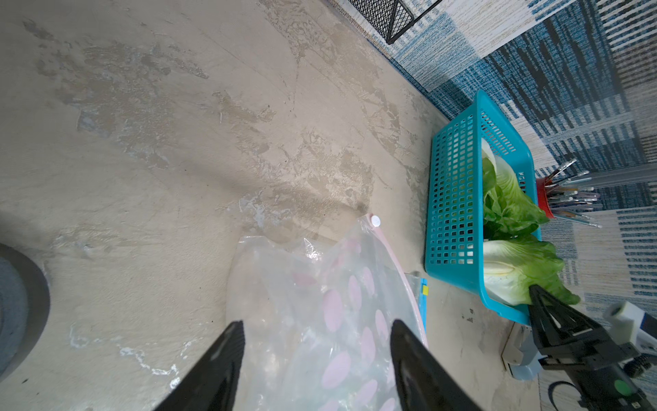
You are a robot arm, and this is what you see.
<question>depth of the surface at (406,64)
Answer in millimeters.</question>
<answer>Approx. 487 mm</answer>
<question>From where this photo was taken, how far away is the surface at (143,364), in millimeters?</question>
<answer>Approx. 188 mm</answer>
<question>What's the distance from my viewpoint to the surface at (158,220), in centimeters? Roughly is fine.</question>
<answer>Approx. 21 cm</answer>
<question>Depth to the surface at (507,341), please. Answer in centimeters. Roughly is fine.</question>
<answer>Approx. 53 cm</answer>
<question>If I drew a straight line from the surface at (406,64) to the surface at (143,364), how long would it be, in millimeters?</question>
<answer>Approx. 595 mm</answer>
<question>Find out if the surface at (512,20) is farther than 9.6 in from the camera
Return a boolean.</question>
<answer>True</answer>
